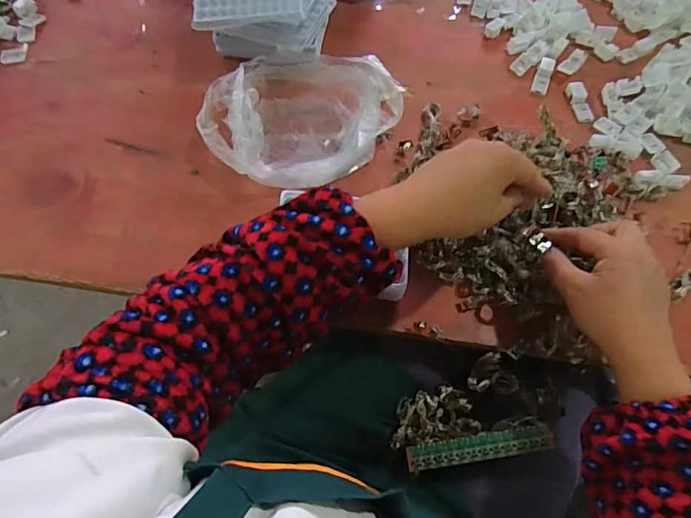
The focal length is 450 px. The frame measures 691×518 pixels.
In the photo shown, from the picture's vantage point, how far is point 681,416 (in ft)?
0.939

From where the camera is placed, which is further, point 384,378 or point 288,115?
point 288,115

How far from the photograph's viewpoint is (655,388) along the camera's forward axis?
300 millimetres

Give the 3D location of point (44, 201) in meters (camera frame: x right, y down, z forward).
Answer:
(-0.315, -0.060, 0.478)

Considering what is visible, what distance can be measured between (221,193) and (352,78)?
20.4cm

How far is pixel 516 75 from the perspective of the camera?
57.3 centimetres

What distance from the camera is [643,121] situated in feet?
1.751

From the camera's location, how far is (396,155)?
1.679ft

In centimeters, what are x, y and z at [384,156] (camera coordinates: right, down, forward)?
(4.5, -11.6, 50.9)

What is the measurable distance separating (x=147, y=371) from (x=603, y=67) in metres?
0.626

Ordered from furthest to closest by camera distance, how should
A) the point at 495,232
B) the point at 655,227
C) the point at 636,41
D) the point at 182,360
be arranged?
the point at 636,41 > the point at 655,227 > the point at 495,232 > the point at 182,360

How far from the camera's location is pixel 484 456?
39.1 centimetres

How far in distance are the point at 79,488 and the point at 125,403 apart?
0.057 m

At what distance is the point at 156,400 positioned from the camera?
244 mm

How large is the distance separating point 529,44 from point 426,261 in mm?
349

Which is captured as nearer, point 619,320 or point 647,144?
point 619,320

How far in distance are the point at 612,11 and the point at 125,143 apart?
2.193 feet

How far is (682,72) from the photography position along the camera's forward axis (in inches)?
21.38

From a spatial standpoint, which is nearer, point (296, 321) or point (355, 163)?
point (296, 321)

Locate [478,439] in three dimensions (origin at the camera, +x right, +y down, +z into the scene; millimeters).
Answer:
(119, 162, 401)

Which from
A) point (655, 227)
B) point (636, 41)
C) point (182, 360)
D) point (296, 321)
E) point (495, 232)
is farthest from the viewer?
point (636, 41)

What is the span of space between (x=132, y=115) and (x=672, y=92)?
2.091 ft

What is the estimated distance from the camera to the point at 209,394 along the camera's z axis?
285 mm
